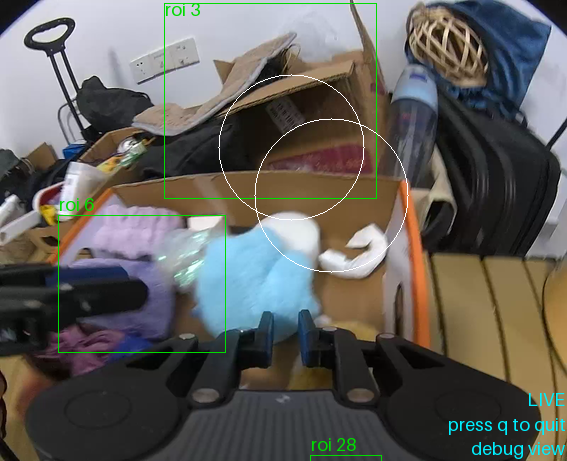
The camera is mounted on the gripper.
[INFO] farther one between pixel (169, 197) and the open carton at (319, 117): the open carton at (319, 117)
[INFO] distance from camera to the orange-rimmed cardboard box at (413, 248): 142 mm
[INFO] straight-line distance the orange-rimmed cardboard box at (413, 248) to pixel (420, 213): 131 mm
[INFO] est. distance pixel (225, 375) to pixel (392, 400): 44 mm
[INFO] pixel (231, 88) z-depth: 325 mm
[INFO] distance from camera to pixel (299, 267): 182 mm
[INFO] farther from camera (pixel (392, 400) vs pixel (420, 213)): pixel (420, 213)
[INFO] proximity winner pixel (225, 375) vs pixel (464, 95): pixel (225, 375)
